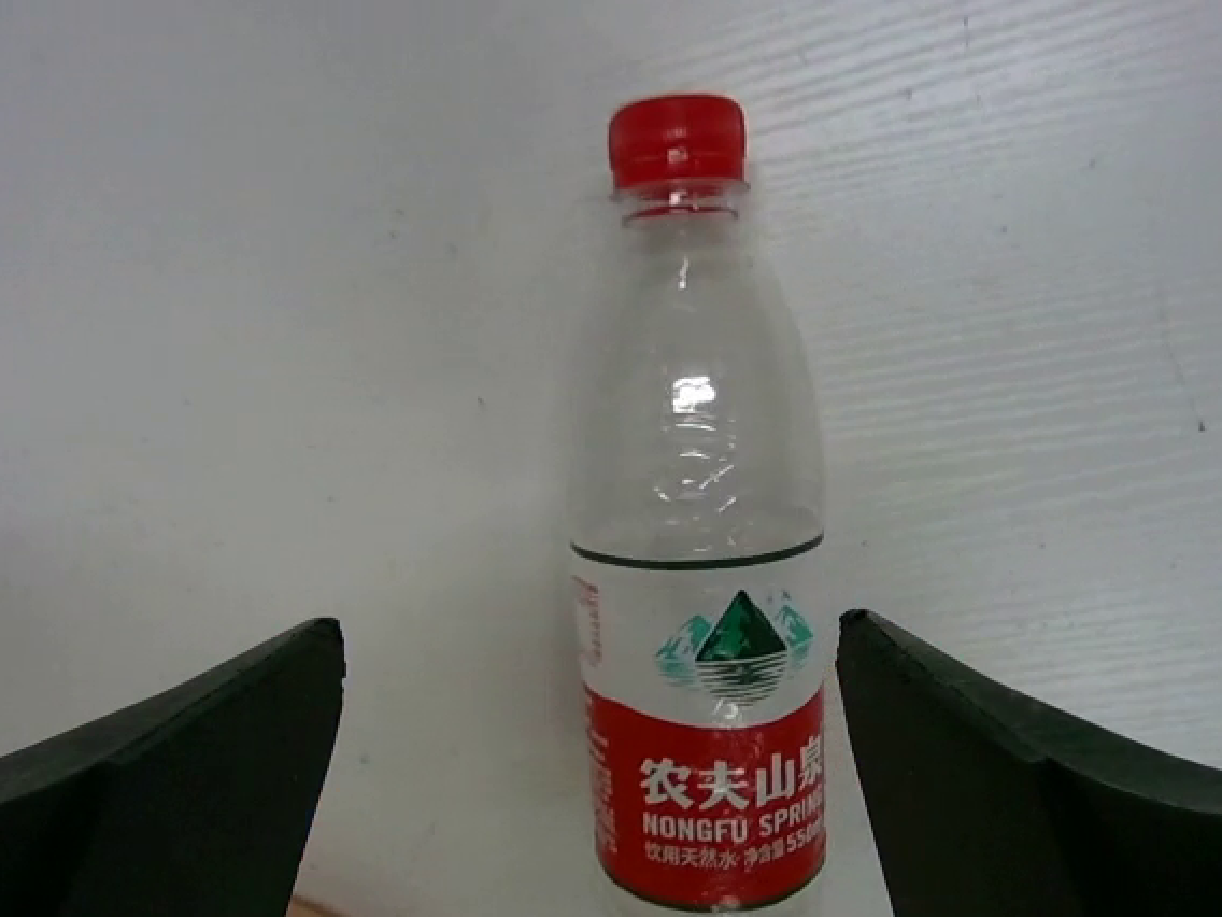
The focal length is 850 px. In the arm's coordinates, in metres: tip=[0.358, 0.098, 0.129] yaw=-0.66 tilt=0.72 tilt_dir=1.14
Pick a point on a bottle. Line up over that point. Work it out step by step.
Bottle: pixel (693, 504)
Spot straight below the gripper: (637, 571)
Error right in the image ≈ 0.012 m
Error up in the image ≈ 0.016 m
Image right, in the arm's axes = (cos(yaw), sin(yaw)) = (cos(-0.66), sin(-0.66)) = (0.790, -0.613)
Image up, in the arm's axes = (-sin(yaw), cos(yaw)) = (0.613, 0.790)
Move = error right × image right + error up × image up = 0.012 × (0.790, -0.613) + 0.016 × (0.613, 0.790) = (0.019, 0.005) m
Goal = tip + move = (0.358, 0.098) + (0.019, 0.005) = (0.377, 0.103) m
Length of the move = √(0.019² + 0.005²) = 0.01965 m
Already lined up (within 0.02 m)? 0.01965 < 0.02, so yes
